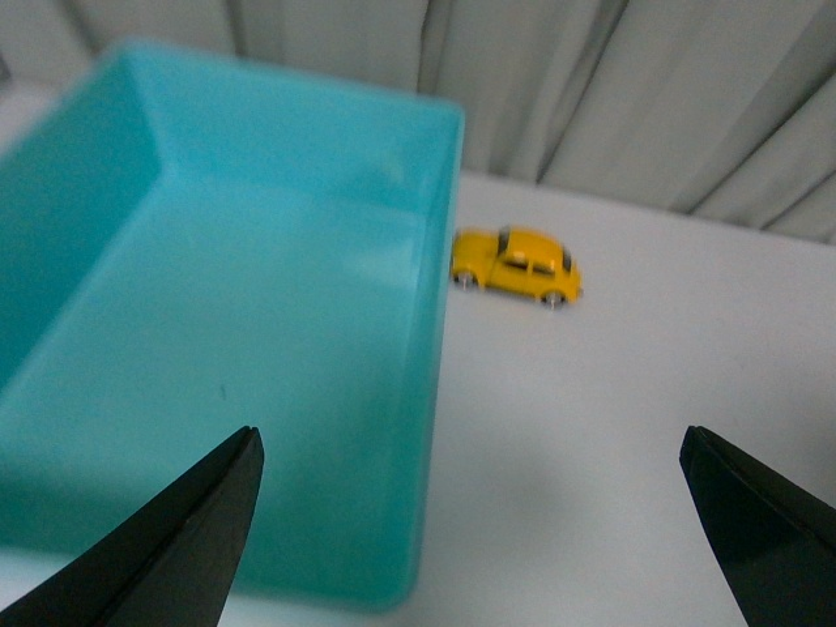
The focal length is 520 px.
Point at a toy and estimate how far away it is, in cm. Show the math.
Location: (515, 260)
Opposite edges: (512, 291), (526, 229)
Apparent size = √((526 - 512)² + (291 - 229)²) = 64 px
Physical size ≈ 4.8 cm
Distance = focal length × physical size / apparent size = 520 × 4.8 / 64 = 39.0 cm
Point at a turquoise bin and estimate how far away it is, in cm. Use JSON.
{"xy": [271, 325], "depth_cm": 35.5}
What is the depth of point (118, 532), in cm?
7.1
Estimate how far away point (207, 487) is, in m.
0.079
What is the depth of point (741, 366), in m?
0.409
